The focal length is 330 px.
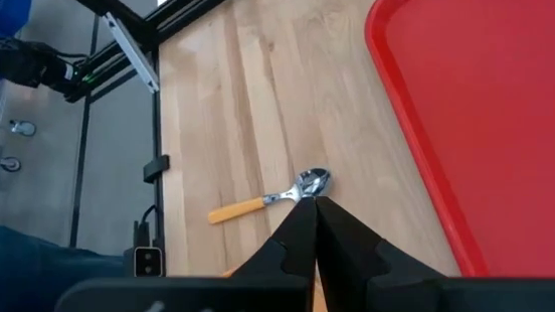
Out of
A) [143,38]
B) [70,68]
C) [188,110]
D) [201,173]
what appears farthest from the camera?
[70,68]

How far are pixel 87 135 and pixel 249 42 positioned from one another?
2422 millimetres

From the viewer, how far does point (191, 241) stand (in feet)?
1.534

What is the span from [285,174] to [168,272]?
22.8 centimetres

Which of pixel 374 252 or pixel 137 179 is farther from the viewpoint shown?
pixel 137 179

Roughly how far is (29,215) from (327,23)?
300.1 cm

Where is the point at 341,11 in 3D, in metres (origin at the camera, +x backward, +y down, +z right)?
(-0.447, -0.200, 0.088)

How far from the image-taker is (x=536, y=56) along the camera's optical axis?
309mm

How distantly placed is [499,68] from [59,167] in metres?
2.964

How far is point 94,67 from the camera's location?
28.81 inches

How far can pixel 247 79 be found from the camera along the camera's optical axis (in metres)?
0.502

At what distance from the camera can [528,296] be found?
0.035 meters

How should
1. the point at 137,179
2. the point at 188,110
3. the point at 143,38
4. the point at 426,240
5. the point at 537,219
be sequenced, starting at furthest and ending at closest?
1. the point at 137,179
2. the point at 143,38
3. the point at 188,110
4. the point at 426,240
5. the point at 537,219

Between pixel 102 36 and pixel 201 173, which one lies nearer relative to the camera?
pixel 201 173

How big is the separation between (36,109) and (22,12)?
0.953 meters

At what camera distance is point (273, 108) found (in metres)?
0.459

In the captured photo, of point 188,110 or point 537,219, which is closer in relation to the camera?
point 537,219

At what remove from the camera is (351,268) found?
0.215ft

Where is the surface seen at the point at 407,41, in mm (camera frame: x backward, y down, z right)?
(-381, -135, 154)

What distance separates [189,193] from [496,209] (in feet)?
1.279

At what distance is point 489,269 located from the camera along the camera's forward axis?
28.1 cm

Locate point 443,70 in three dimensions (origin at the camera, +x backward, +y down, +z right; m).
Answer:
(-0.350, -0.093, 0.181)

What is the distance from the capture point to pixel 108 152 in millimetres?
2282
